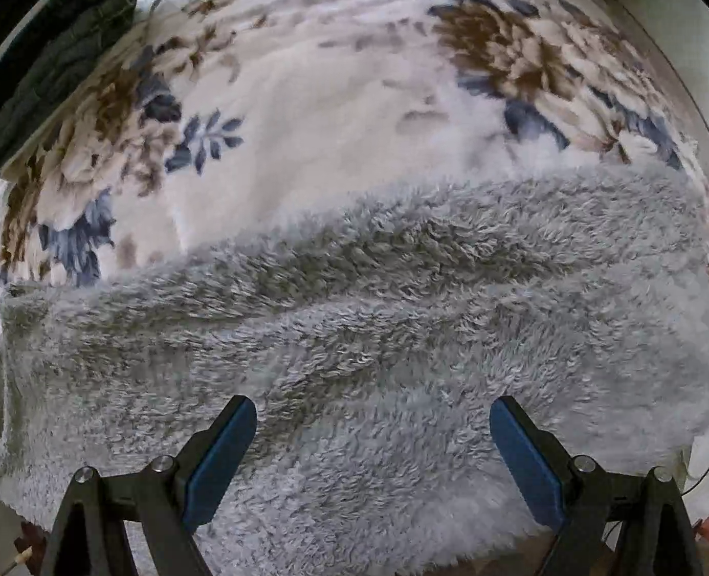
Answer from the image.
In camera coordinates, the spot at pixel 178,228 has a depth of 164mm.
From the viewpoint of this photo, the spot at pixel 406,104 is 163mm away.
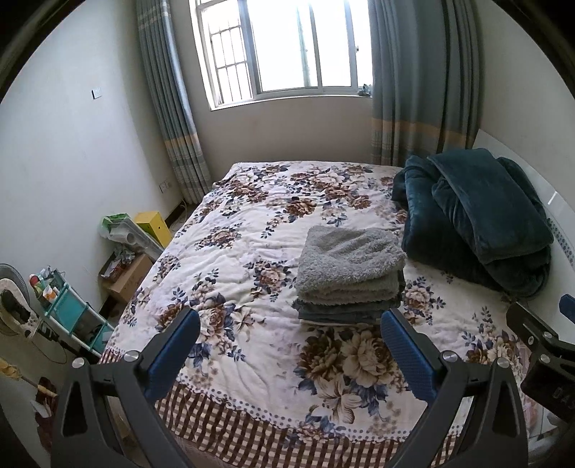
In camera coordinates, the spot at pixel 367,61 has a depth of 1109mm.
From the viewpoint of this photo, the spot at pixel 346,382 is 506mm away.
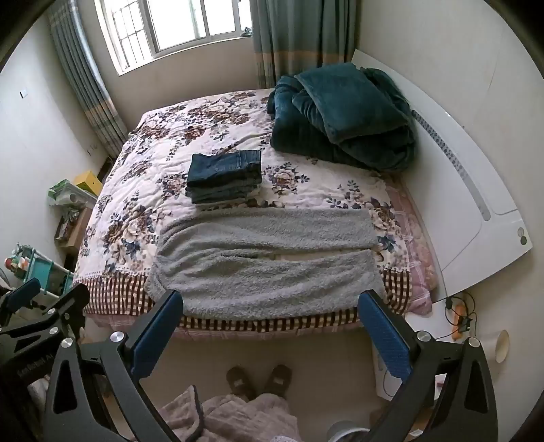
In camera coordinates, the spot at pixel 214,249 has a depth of 860mm.
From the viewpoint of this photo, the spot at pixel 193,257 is 841mm away.
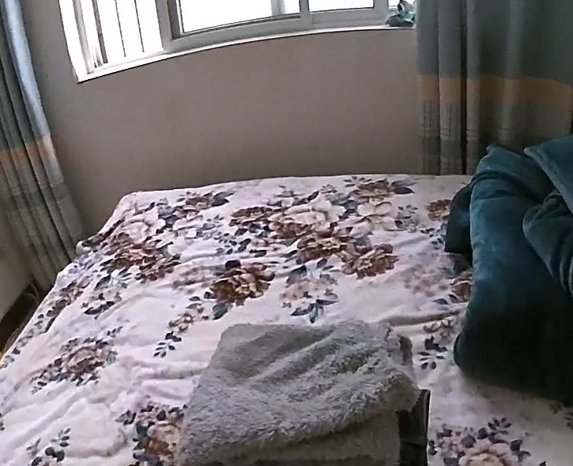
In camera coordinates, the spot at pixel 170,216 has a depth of 1544mm.
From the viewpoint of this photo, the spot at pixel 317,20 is 1646mm away.
